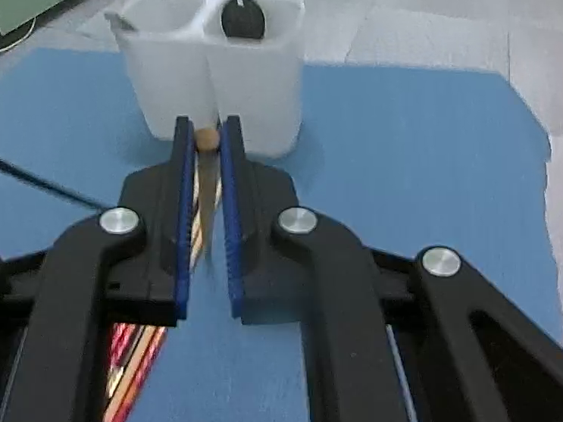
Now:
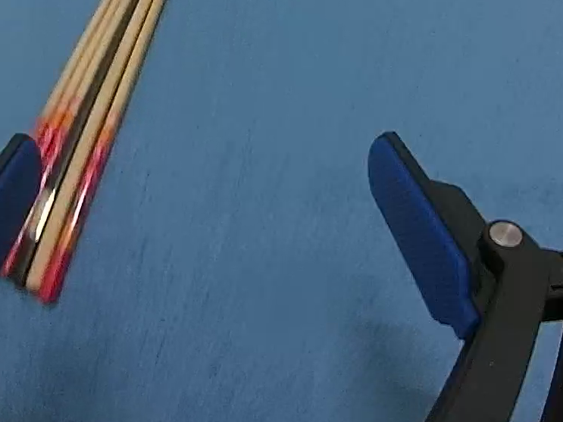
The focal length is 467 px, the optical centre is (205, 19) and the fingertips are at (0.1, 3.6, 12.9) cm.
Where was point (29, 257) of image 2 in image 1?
[106, 406]
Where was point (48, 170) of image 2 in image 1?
[118, 354]
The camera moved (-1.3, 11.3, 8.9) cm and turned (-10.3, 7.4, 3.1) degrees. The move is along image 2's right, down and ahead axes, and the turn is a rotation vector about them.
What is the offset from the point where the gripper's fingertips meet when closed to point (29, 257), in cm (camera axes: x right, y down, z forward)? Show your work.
Same point in image 1: (106, 406)
Lens distortion: too large to triangulate
Estimated depth: about 15.0 cm
Right of the camera: about -6.6 cm
Down from the camera: about 9.0 cm
Offset = (right, down, depth) - fingertips = (-6.6, 9.0, 15.0) - (0.1, 3.6, 12.9) = (-6.7, 5.4, 2.1) cm
Between the fingers? no
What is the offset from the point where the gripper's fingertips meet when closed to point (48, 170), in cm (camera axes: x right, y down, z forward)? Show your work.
Same point in image 1: (118, 354)
Lens distortion: too large to triangulate
Estimated depth: about 18.0 cm
Right of the camera: about -6.6 cm
Down from the camera: about 6.4 cm
Offset = (right, down, depth) - fingertips = (-6.6, 6.4, 18.0) - (0.1, 3.6, 12.9) = (-6.7, 2.8, 5.1) cm
Between the fingers? no
